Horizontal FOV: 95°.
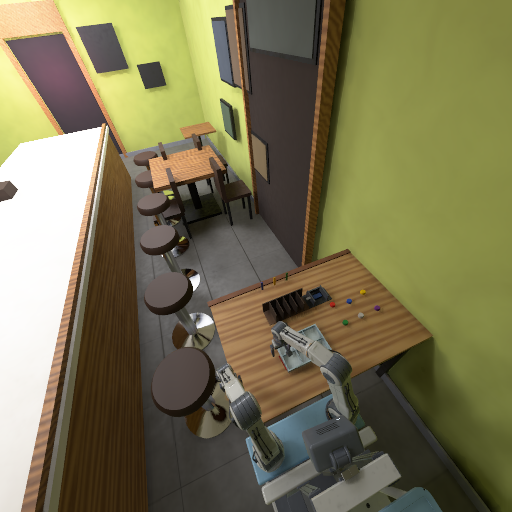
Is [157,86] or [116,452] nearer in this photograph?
[116,452]

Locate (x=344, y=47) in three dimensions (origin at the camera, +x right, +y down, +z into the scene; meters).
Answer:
(0.500, -1.178, 1.320)

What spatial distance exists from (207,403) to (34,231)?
213.9 cm

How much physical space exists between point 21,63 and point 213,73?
11.604 ft

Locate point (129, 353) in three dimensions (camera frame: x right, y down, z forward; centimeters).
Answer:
(-110.2, 84.9, 203.5)

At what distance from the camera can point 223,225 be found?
358.7cm

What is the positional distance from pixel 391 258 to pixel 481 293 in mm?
498

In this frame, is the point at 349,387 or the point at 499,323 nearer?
the point at 349,387

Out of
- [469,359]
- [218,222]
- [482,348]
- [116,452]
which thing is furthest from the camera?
[218,222]

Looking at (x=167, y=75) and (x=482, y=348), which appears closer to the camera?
(x=482, y=348)

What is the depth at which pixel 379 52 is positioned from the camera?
1.142 m

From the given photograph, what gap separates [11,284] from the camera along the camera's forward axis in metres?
1.682

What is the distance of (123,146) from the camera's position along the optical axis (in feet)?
18.247

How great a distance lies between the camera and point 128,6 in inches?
166.96

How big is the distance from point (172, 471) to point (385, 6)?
9.835 ft

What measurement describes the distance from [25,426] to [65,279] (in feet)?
3.001

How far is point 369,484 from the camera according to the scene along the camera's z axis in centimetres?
59.2

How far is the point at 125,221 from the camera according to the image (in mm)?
3324

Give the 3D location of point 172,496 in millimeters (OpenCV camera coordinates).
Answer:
(-573, 1649, 1602)

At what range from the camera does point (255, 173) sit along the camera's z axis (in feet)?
10.563

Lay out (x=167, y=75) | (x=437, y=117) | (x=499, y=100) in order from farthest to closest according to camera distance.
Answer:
(x=167, y=75)
(x=437, y=117)
(x=499, y=100)

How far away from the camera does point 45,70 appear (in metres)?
4.343

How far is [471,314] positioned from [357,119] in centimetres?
122.1
